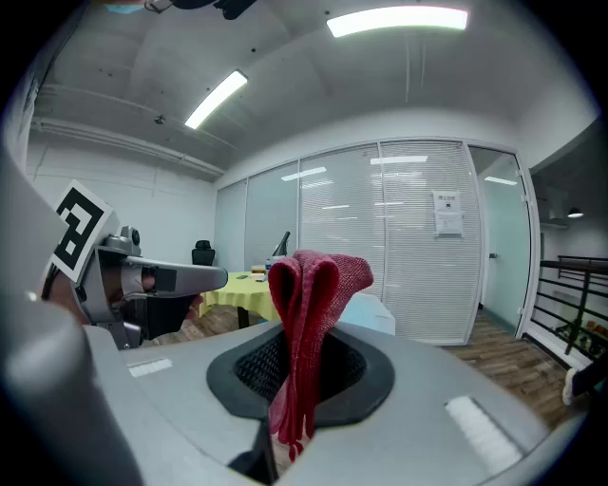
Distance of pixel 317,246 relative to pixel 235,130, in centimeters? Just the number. 296.5
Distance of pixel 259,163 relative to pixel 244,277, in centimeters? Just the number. 193.9
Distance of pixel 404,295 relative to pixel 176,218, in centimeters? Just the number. 414.9
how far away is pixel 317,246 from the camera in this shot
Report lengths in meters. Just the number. 1.833
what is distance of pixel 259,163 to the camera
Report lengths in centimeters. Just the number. 227.2
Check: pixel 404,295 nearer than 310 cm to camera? Yes.
